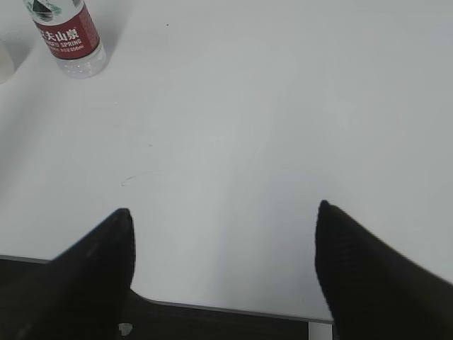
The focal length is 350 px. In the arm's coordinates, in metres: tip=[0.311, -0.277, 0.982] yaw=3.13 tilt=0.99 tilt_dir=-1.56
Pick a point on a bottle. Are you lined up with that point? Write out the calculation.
Bottle: at (66, 39)
Going straight down, the gripper lands at: (228, 317)
Gap right in the picture ≈ -0.182 m
Gap up in the picture ≈ 0.291 m
Picture right, in the arm's axes = (cos(yaw), sin(yaw)) = (cos(3.13), sin(3.13)) = (-1.000, 0.012)
Picture up, in the arm's axes = (-sin(yaw), cos(yaw)) = (-0.012, -1.000)
Move = gap right × picture right + gap up × picture up = -0.182 × (-1.000, 0.012) + 0.291 × (-0.012, -1.000) = (0.179, -0.293) m
Target = tip + move = (0.311, -0.277) + (0.179, -0.293) = (0.490, -0.570) m
Length of the move = √(0.179² + (-0.293)²) = 0.343 m
Lined up (within 0.02 m)? 0.343 ≥ 0.02, so no
